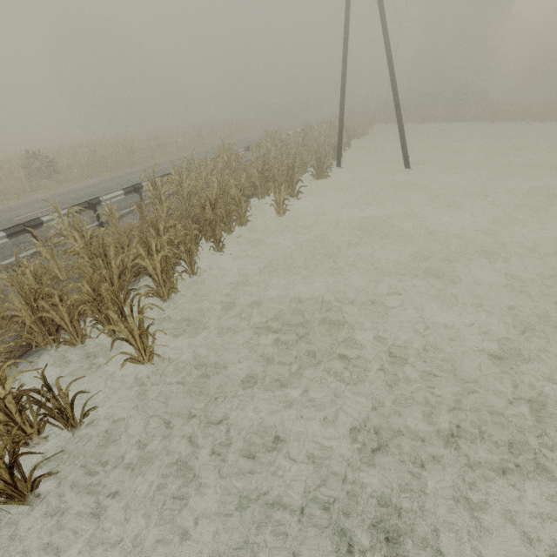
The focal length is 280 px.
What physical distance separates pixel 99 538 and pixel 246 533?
62.9 inches

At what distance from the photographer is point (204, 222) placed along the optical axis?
8.38 m

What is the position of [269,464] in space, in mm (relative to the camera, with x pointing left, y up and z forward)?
(116, -2359, 3535)

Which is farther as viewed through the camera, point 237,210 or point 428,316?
point 237,210

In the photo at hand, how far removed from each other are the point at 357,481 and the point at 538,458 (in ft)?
7.43

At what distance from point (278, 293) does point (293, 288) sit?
409 mm

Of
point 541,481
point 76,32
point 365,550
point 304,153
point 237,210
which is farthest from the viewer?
point 76,32

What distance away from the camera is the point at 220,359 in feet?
16.5

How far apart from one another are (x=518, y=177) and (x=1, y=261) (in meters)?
20.5

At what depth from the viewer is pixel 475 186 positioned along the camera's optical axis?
12727 mm

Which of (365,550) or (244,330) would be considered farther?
(244,330)

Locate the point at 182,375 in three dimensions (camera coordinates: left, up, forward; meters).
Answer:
(1.65, -1.66, 4.78)

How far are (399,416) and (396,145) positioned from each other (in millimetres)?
26551

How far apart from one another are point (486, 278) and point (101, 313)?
27.5ft

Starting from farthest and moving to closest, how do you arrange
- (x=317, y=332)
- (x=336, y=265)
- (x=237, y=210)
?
(x=237, y=210) → (x=336, y=265) → (x=317, y=332)

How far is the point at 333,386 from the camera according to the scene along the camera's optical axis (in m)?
4.43

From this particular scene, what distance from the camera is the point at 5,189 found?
15.0 metres

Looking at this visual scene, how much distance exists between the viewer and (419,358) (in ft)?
15.8

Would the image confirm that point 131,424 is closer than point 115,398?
Yes

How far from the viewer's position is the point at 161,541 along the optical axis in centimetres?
296
